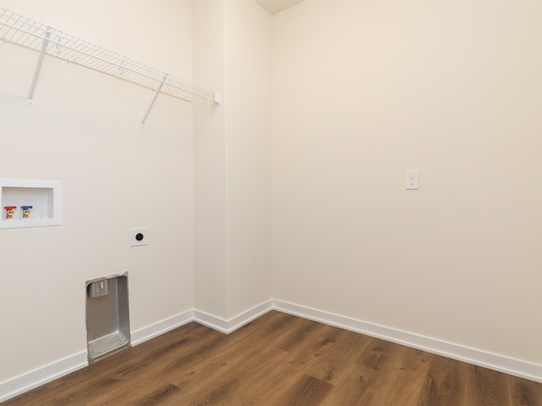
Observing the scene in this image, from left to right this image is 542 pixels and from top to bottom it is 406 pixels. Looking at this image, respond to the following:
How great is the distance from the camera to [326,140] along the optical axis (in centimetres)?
239

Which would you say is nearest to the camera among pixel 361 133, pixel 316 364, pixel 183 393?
pixel 183 393

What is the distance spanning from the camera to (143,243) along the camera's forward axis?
6.94 ft

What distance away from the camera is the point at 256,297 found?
2.56m

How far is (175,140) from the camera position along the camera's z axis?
2320 mm

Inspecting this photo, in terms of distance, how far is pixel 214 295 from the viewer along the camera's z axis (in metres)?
2.33

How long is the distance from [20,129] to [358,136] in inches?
82.0

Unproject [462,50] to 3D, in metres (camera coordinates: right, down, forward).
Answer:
(1.16, -0.93, 1.85)

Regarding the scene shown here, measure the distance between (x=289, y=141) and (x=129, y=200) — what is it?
4.50 feet

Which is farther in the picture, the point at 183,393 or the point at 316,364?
the point at 316,364

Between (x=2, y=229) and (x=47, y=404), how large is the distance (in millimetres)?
904

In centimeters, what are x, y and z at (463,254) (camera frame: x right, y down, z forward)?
(119, 32, 187)

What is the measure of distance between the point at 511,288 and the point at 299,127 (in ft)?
5.89

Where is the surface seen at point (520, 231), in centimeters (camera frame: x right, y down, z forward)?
(141, 16, 172)

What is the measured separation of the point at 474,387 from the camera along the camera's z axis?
1619mm

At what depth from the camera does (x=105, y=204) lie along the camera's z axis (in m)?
1.89

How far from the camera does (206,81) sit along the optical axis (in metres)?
2.36

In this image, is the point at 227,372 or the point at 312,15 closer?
the point at 227,372

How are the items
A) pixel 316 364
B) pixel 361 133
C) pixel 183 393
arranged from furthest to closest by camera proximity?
1. pixel 361 133
2. pixel 316 364
3. pixel 183 393

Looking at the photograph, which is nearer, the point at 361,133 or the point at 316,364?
the point at 316,364

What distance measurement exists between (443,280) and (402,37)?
1.64m

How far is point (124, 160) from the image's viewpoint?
1.99m

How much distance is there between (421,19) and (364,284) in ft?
6.08
